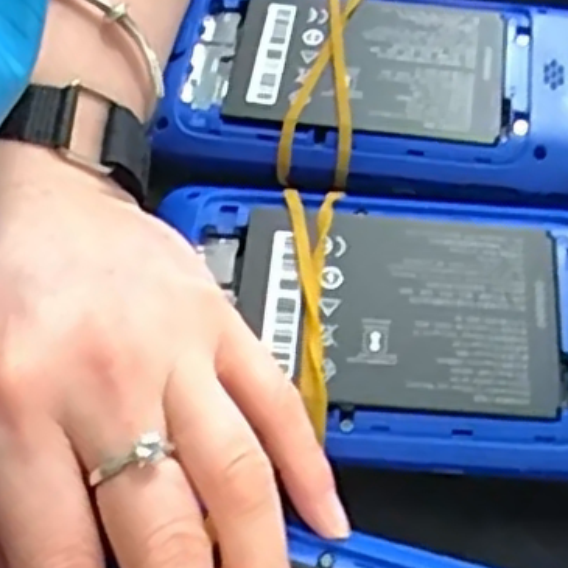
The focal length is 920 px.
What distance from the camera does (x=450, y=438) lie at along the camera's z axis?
0.25 meters

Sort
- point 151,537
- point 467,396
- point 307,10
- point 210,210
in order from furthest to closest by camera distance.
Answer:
1. point 307,10
2. point 210,210
3. point 467,396
4. point 151,537

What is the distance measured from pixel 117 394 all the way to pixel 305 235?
0.267 ft

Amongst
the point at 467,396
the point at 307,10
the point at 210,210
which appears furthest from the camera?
the point at 307,10

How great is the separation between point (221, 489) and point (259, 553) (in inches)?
0.63

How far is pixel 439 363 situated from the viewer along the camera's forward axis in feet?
0.82

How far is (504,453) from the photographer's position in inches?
9.66

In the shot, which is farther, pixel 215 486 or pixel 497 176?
pixel 497 176

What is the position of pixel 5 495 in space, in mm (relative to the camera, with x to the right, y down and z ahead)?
(-58, 44, 205)

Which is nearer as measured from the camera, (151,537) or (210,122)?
(151,537)

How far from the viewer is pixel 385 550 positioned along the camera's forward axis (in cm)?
23.5

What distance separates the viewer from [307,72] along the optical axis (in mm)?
300

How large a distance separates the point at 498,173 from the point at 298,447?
0.11 meters

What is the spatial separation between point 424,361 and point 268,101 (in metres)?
0.10

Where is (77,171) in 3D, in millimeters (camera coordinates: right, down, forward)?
(-55, -31, 253)

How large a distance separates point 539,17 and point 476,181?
0.07m

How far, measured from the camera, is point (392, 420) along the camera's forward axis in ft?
0.81

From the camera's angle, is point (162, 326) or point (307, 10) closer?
point (162, 326)

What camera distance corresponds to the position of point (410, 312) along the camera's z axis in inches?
10.14

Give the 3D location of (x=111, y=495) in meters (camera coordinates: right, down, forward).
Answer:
(-0.037, 0.045, 0.208)

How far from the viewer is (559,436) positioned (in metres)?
0.24

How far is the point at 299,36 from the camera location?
30.9 centimetres

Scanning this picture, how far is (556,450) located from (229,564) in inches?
3.59
